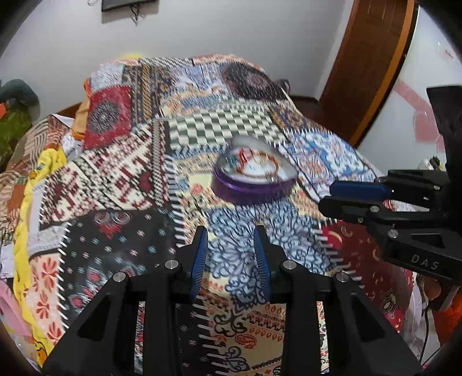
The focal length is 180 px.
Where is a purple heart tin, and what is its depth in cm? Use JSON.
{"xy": [252, 173], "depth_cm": 20.4}
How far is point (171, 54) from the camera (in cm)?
101.4
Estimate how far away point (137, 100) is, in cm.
44.1
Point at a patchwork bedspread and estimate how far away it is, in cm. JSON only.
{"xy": [126, 205], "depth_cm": 18.5}
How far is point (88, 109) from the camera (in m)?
0.384
